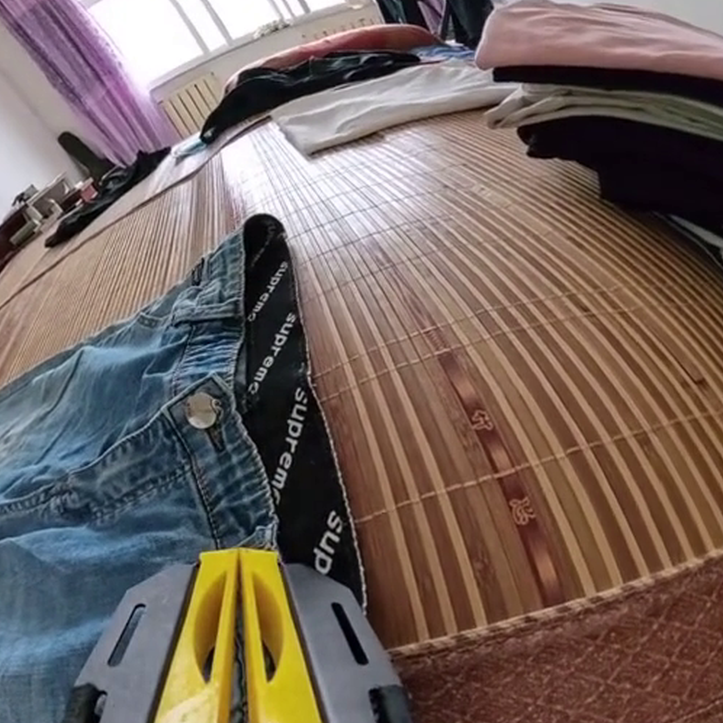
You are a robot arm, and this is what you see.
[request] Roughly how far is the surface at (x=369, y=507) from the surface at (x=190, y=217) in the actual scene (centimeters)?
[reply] A straight line from the surface at (x=369, y=507) to the surface at (x=190, y=217) would be 74.1 centimeters long.
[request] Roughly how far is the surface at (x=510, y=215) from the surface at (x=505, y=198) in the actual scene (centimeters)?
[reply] A straight line from the surface at (x=510, y=215) to the surface at (x=505, y=198) would be 4.3 centimeters long.
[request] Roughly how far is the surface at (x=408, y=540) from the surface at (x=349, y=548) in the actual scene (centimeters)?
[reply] A straight line from the surface at (x=408, y=540) to the surface at (x=349, y=548) would be 3.0 centimeters long.
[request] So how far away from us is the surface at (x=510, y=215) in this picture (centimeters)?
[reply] From the lens, the surface at (x=510, y=215) is about 39.1 centimeters away.
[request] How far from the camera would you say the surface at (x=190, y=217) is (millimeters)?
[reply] From the lens, the surface at (x=190, y=217) is about 763 millimeters away.
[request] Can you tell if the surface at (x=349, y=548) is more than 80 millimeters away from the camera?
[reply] Yes
